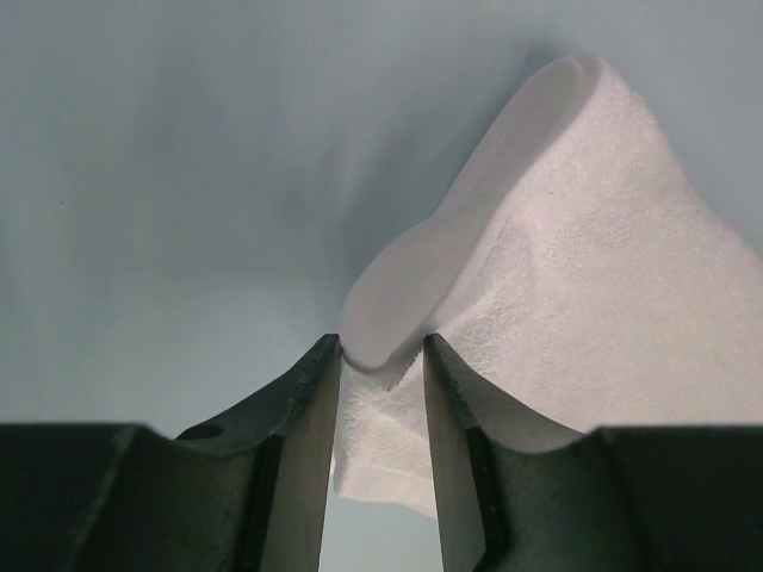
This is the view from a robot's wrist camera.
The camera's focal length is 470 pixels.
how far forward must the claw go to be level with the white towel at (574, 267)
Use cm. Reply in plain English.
The gripper's remaining advance to be level with the white towel is 3.7 centimeters.
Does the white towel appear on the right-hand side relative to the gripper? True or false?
True
